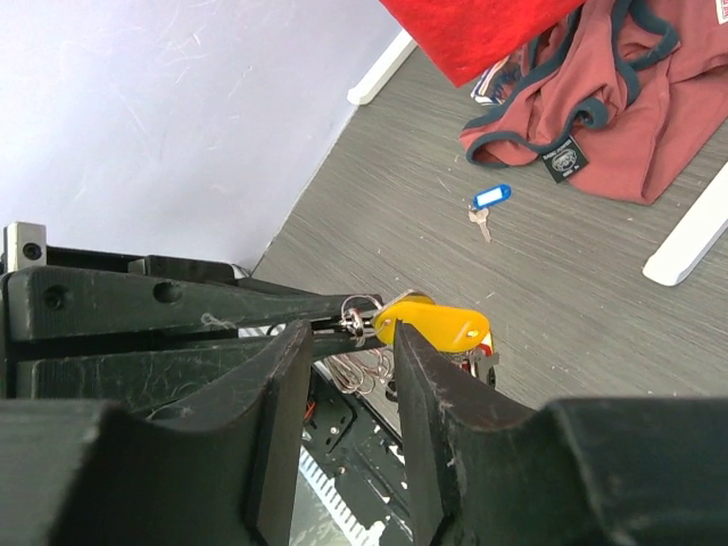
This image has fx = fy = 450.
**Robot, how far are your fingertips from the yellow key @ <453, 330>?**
4.4 cm.

